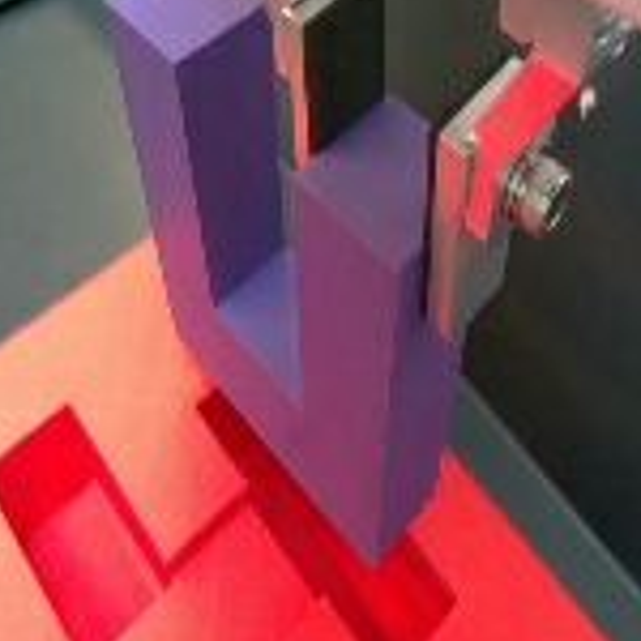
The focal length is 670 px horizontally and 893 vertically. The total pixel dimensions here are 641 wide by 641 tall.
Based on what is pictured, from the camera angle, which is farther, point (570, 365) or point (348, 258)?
point (570, 365)

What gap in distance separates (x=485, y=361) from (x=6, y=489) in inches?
8.09

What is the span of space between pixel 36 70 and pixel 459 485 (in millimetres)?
316

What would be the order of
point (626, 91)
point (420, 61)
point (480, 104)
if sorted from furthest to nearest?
point (420, 61) → point (626, 91) → point (480, 104)

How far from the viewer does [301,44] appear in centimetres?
13.5

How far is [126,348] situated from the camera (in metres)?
0.257

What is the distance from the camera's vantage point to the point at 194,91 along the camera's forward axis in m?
0.173

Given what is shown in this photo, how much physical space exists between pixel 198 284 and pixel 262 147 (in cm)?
3.9

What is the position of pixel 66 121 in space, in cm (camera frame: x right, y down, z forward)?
(-14.3, -8.4, 38.9)

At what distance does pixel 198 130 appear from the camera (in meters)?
0.180

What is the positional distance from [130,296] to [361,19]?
0.158 metres

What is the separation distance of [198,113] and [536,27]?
0.314 feet

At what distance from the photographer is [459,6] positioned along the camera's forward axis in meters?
0.262

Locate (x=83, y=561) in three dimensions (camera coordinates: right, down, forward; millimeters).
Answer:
(-93, 72, 264)

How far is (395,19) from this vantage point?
290 mm

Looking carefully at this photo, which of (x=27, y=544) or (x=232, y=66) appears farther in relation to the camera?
(x=27, y=544)

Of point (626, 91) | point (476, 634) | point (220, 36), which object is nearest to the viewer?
point (220, 36)

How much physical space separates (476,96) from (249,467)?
6.95 inches

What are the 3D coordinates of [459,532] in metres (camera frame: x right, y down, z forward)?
(0.049, 0.056, 0.230)

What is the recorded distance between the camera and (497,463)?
0.995ft

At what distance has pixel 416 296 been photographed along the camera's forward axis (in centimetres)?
14.1

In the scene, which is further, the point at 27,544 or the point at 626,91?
the point at 27,544

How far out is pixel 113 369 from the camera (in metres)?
0.253
